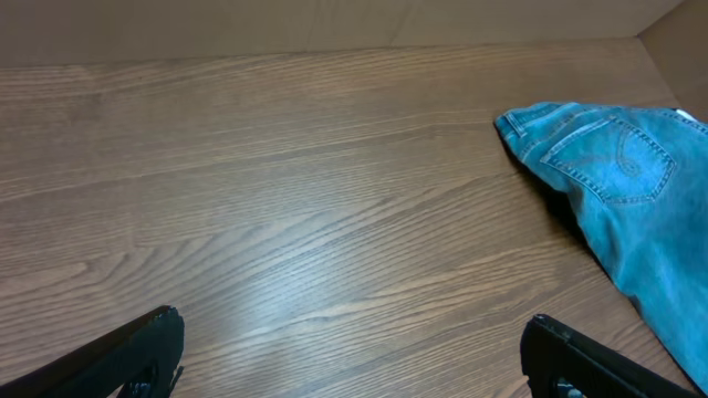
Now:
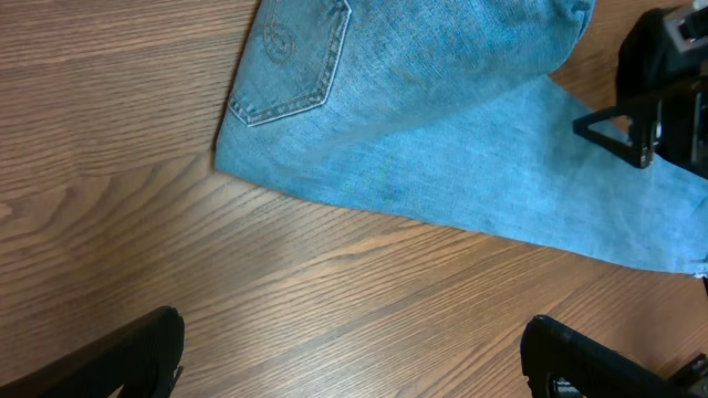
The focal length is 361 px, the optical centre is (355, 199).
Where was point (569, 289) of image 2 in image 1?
hidden
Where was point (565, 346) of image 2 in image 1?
on the gripper
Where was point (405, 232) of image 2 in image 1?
[371, 302]
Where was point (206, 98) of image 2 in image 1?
[226, 199]
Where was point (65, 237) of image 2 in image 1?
[116, 288]
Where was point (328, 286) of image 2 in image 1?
[304, 343]
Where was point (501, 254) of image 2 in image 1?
[461, 327]
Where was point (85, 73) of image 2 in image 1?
[153, 182]
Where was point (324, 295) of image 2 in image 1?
[301, 351]
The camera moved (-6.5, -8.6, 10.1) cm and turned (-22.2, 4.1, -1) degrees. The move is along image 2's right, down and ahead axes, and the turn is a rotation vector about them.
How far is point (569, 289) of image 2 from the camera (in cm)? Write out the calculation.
In image 1: hidden, so can't triangulate
Estimated depth ≈ 45.5 cm
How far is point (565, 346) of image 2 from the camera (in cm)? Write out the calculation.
In image 1: it moves with the camera, so can't triangulate
Estimated depth ≈ 7.7 cm
